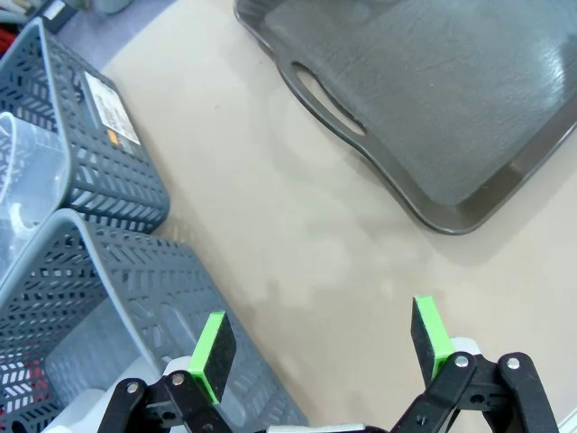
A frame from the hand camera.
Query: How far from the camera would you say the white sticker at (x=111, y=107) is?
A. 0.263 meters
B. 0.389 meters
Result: A
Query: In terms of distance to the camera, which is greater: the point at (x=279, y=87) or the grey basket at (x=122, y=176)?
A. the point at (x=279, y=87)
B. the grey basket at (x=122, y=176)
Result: A
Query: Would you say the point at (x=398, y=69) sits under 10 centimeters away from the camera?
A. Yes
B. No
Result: B
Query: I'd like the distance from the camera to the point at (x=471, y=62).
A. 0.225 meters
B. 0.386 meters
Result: A
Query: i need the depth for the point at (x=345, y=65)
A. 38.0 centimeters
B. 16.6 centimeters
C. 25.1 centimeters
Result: C
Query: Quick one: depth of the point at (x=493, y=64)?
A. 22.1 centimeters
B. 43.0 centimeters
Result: A
